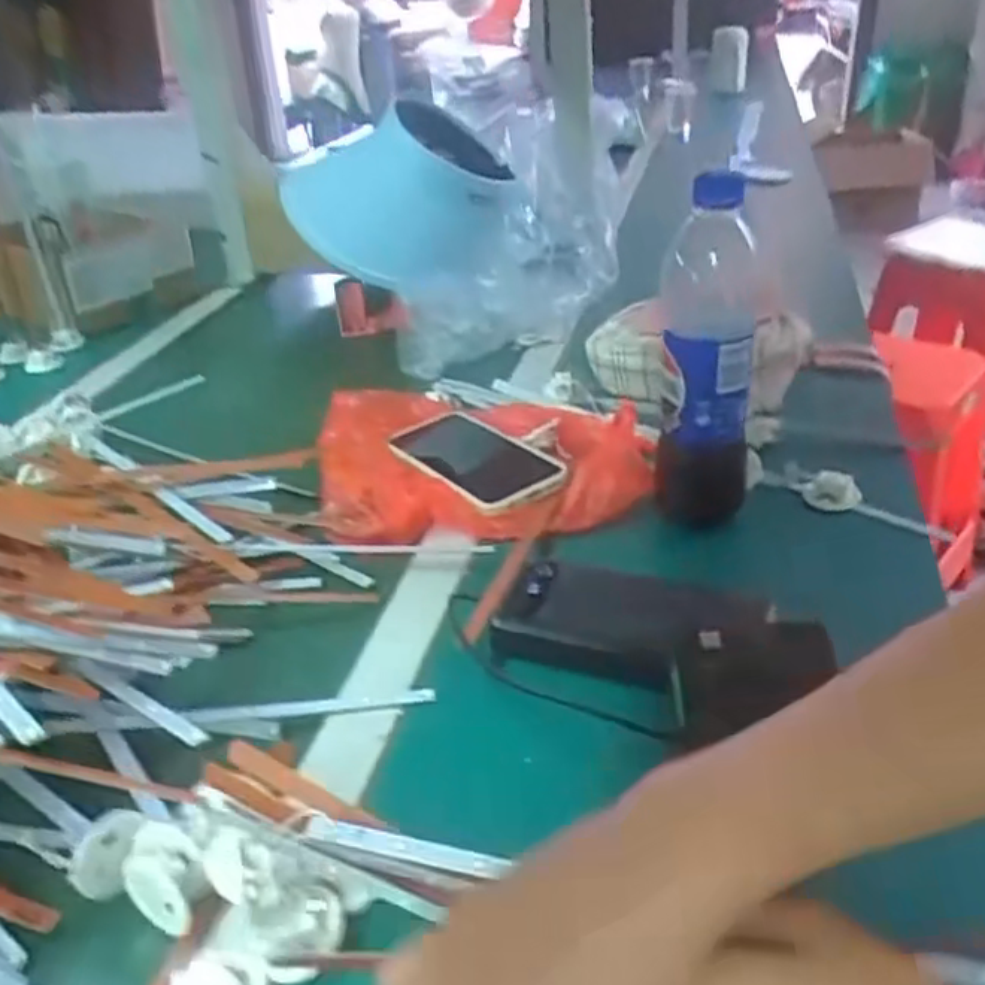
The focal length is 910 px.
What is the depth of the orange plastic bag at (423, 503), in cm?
73.3
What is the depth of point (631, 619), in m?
0.52
